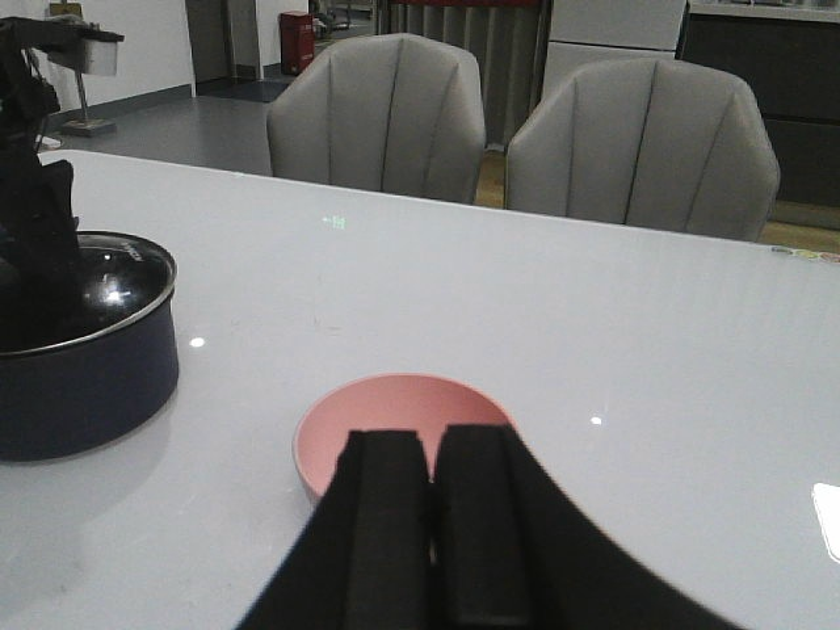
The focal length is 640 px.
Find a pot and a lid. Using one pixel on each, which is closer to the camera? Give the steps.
Pot: pixel (88, 364), depth ≈ 41.2 cm
Lid: pixel (124, 278), depth ≈ 46.8 cm
Compare the depths: 41.2 < 46.8
Answer: pot
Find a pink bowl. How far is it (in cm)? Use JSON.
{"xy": [421, 403], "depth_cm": 43.8}
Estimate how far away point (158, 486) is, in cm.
41.6
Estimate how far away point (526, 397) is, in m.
0.52
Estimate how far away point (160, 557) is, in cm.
36.8
